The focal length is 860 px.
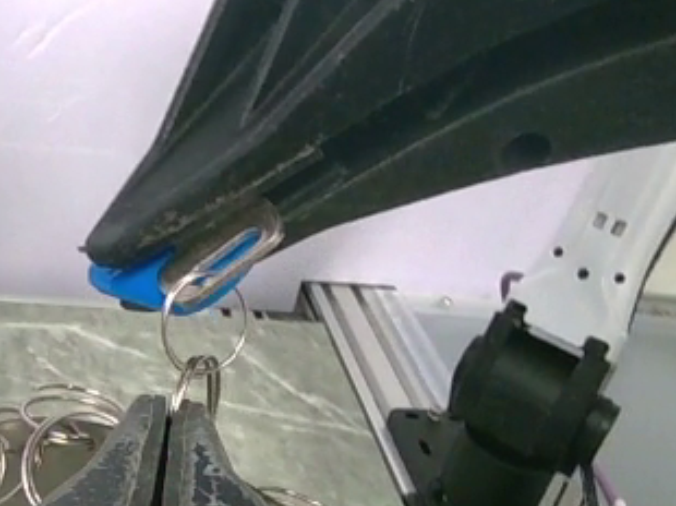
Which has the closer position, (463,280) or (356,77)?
(356,77)

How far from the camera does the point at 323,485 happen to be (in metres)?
0.562

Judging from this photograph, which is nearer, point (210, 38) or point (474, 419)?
point (210, 38)

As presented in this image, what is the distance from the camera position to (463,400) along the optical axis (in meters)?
0.503

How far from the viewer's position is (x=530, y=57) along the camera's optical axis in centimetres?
15.4

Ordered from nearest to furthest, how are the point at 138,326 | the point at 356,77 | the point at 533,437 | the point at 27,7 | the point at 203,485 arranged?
1. the point at 203,485
2. the point at 356,77
3. the point at 533,437
4. the point at 27,7
5. the point at 138,326

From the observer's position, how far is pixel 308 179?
15.9 centimetres

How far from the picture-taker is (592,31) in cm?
15.0

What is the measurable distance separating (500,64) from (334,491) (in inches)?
17.61

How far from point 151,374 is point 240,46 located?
18.55 inches

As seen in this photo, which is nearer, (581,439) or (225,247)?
(225,247)

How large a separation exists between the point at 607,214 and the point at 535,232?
0.363m

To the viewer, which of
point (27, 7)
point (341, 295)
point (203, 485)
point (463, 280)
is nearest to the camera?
point (203, 485)

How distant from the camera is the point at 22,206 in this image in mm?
685

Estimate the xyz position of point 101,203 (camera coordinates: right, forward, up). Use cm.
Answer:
(-19.9, 70.4, 4.2)

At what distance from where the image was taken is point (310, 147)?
0.503 ft

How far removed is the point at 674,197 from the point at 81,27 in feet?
1.389

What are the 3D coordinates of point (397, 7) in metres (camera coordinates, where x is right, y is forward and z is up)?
(0.009, 0.145, 0.040)

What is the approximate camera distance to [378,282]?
32.49 inches

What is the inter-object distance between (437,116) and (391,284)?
0.676 m

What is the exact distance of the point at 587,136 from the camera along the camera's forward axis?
0.515ft

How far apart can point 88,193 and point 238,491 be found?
0.635 meters

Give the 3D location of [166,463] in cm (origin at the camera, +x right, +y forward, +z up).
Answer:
(-2.2, 10.8, -2.7)
